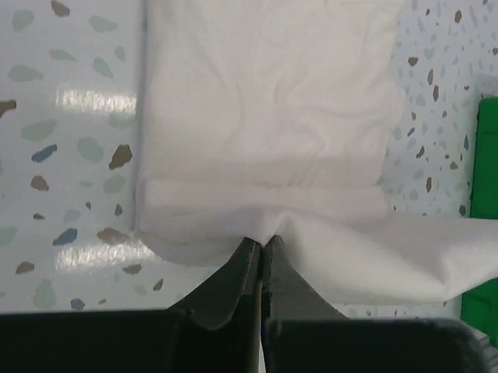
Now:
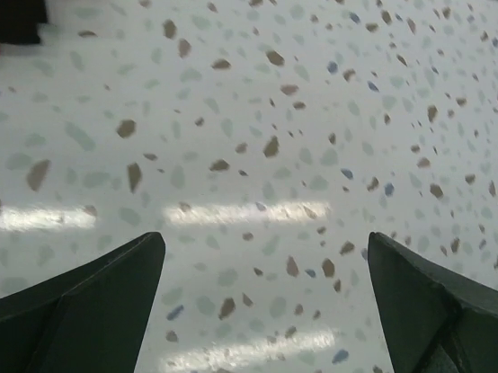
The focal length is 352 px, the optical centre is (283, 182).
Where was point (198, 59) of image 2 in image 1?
out of view
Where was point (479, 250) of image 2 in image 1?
[407, 136]
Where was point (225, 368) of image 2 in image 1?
[116, 226]
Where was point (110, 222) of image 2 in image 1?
out of view
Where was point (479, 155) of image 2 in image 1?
[426, 37]
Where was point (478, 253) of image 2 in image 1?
[406, 140]
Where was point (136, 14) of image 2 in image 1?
out of view
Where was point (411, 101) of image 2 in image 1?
out of view
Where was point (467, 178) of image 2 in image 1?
[411, 60]
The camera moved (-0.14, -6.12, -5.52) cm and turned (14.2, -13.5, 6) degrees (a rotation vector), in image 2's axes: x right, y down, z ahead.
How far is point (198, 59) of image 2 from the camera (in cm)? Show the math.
Match in image 1: out of view, so can't triangulate
Depth: about 35.4 cm
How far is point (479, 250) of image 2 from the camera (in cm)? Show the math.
Match in image 1: (407, 136)
Lens distortion: small
Without the rotation = (407, 136) rotated by (-14.2, 13.5, -6) degrees = (508, 205)
Shift in y = 205 - 250 = -45 px
Pixels from centre = 205 - 182 = 23 px
Depth = (focal length * move down - pixels from centre * move ahead) / shift = (352 * (-6.12) - 23 * (-5.52)) / (-45) = (-2154.24 - (-126.96)) / (-45) = -2027.28 / (-45) = 45.1 cm
